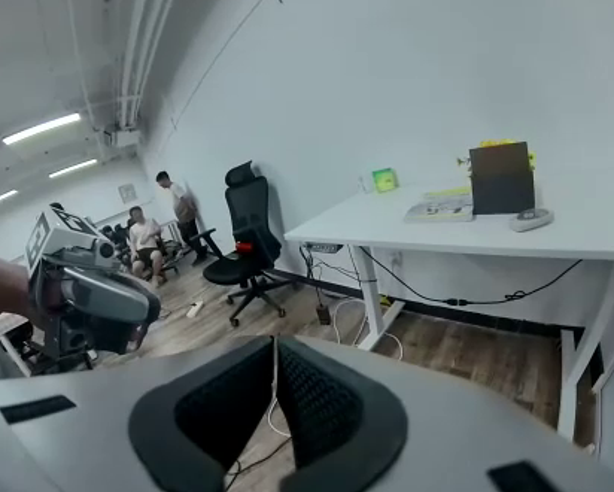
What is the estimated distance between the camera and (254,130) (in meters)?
1.58

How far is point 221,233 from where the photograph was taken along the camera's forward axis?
280.8 centimetres

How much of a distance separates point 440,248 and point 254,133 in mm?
1590

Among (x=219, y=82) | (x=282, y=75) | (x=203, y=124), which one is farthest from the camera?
(x=203, y=124)

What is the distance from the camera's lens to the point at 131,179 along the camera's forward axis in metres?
4.07

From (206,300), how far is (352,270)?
1507 millimetres

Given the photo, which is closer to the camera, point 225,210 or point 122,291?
point 122,291

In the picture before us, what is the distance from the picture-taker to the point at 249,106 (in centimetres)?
149.3

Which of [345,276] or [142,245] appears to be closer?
[345,276]

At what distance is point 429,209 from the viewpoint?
2.031 feet

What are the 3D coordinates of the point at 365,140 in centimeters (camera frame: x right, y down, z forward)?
(30.8, -52.3, 106.4)

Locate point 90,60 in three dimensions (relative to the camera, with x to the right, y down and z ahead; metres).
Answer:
(-2.882, -2.526, 1.613)

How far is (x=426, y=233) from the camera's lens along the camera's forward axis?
1.750 feet

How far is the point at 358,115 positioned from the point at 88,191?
5.55 meters

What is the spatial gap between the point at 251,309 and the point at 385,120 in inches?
64.42

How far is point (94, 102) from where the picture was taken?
2.30m

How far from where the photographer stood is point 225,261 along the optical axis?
69.34 inches
